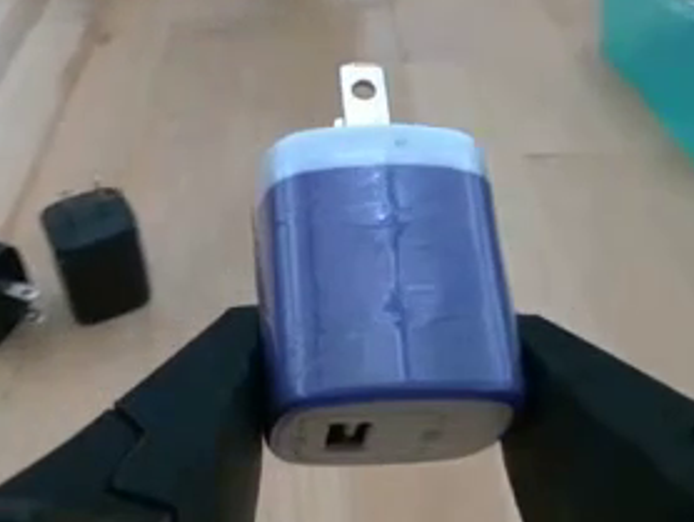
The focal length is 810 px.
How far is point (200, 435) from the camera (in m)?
0.07
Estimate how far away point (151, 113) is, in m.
0.43
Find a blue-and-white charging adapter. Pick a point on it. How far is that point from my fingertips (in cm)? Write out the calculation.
Where the fingertips would meet: at (372, 345), depth ≈ 10.9 cm
Blue-and-white charging adapter: at (388, 285), depth ≈ 9.0 cm
Forward = object depth - fingertip depth = 9.0 - 10.9 = -1.9 cm
Right of the fingertips ≈ 0.0 cm
Down from the fingertips ≈ -1.0 cm
Total distance = sqrt(forward^2 + right^2 + down^2) = sqrt((-1.9)^2 + 0.0^2 + (-1.0)^2) = 2.1 cm
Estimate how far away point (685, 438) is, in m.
0.07
